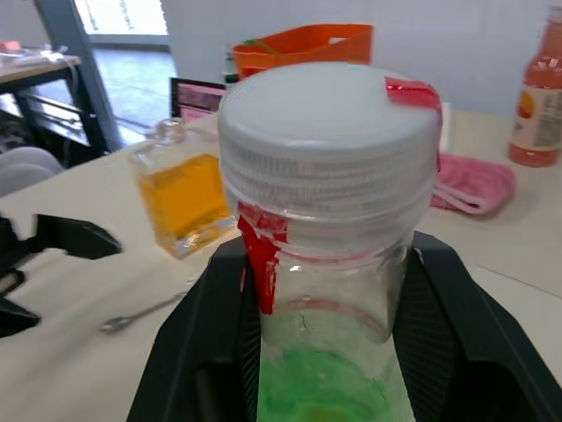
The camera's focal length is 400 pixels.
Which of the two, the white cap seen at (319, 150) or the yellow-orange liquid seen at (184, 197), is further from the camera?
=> yellow-orange liquid
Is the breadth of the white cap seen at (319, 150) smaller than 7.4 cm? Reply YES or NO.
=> YES
